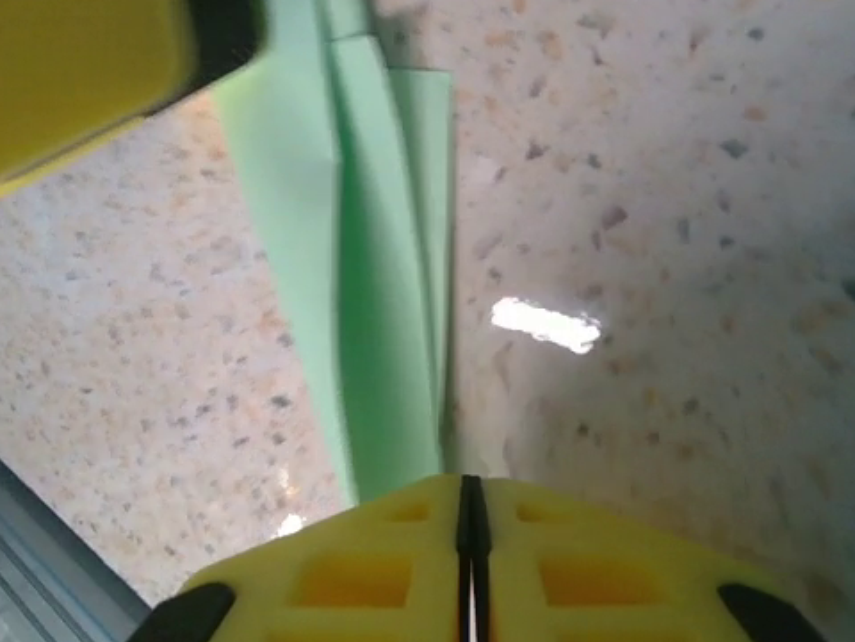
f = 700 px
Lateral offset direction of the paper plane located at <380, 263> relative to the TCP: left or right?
left
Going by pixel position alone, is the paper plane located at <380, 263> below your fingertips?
no
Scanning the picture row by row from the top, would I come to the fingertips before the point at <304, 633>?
yes
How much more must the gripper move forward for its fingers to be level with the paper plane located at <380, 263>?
~23 mm
